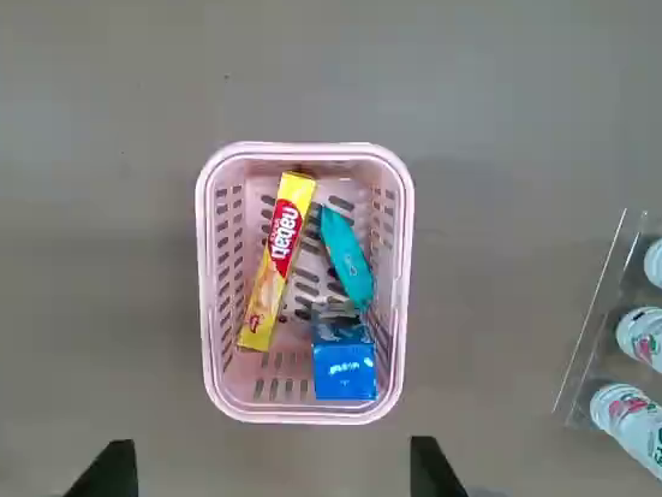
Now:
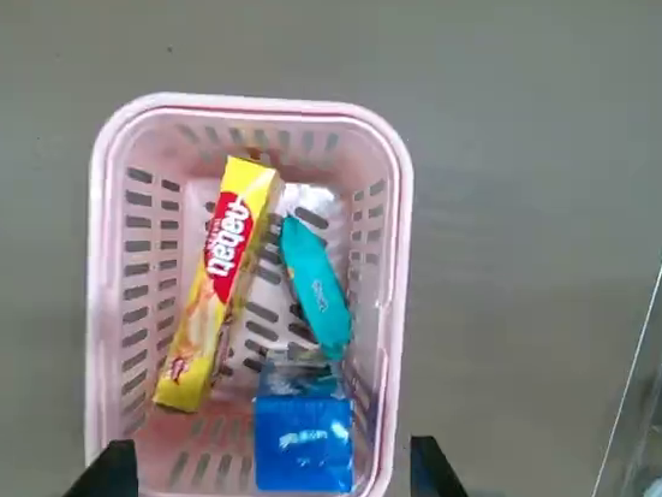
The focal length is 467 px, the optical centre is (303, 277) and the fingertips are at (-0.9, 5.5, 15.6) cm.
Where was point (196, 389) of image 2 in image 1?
[267, 336]
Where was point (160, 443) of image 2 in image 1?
[243, 372]
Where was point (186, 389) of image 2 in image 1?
[260, 336]
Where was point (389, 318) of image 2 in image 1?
[399, 287]
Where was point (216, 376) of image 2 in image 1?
[277, 324]
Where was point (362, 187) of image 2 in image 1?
[379, 186]
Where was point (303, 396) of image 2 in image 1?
[343, 341]
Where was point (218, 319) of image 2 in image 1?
[279, 288]
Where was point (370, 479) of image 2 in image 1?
[388, 390]
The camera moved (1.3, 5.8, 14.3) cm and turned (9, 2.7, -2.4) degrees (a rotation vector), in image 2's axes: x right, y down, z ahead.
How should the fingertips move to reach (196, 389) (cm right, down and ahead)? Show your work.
Same point in image 1: (267, 336)
Lens distortion: small
Corrected for the turn = (267, 336) rotated by (-9, -2.7, 2.4) degrees = (239, 411)
Shift in x = 239 - 196 = 43 px
Pixels from centre = 239 - 303 = -64 px
Depth = (focal length * move right - pixels from centre * move ahead) / shift = (467 * 1.3 - (-64) * 14.3) / 43 = (607.1 - (-915.2)) / 43 = 1522.3 / 43 = 35.4 cm
Right of the camera = (x - centre x) * depth / focal length = (196 - 303) * 35.4 / 467 = -8.1 cm
Down from the camera = (y - centre y) * depth / focal length = (389 - 277) * 35.4 / 467 = 8.5 cm
Offset = (right, down, depth) - fingertips = (-8.1, 8.5, 35.4) - (-0.9, 5.5, 15.6) = (-7.2, 3.0, 19.8) cm
Is that point where the fingertips would close? no
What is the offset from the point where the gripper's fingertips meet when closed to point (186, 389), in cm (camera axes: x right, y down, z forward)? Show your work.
Same point in image 1: (260, 336)
Lens distortion: small
Corrected for the turn = (260, 336) rotated by (-9, -2.7, 2.4) degrees = (232, 411)
Shift in x = 232 - 186 = 46 px
Pixels from centre = 232 - 303 = -71 px
Depth = (focal length * move right - pixels from centre * move ahead) / shift = (467 * 1.3 - (-71) * 14.3) / 46 = (607.1 - (-1015.3)) / 46 = 1622.4 / 46 = 35.3 cm
Right of the camera = (x - centre x) * depth / focal length = (186 - 303) * 35.3 / 467 = -8.8 cm
Down from the camera = (y - centre y) * depth / focal length = (389 - 277) * 35.3 / 467 = 8.5 cm
Offset = (right, down, depth) - fingertips = (-8.8, 8.5, 35.3) - (-0.9, 5.5, 15.6) = (-7.9, 3.0, 19.7) cm
Is that point where the fingertips would close? no
